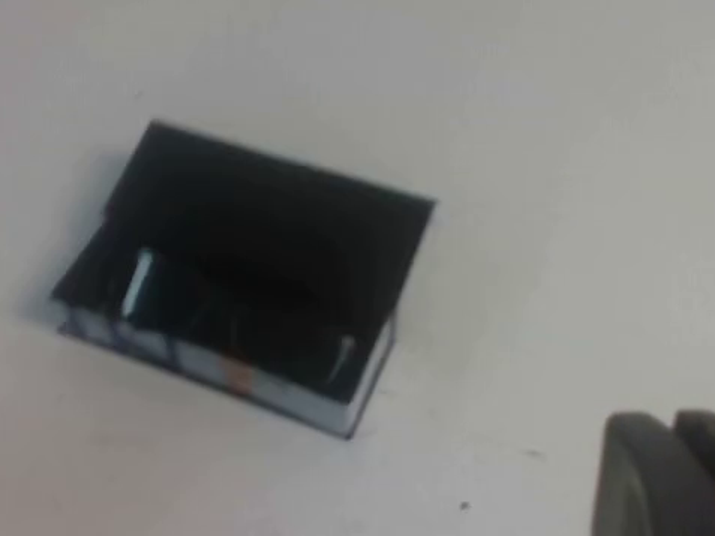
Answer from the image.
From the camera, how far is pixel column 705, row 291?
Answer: 51.9 cm
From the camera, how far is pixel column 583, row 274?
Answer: 52.5 cm
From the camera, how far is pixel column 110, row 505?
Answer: 43.1 cm
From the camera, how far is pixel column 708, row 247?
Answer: 53.9 cm
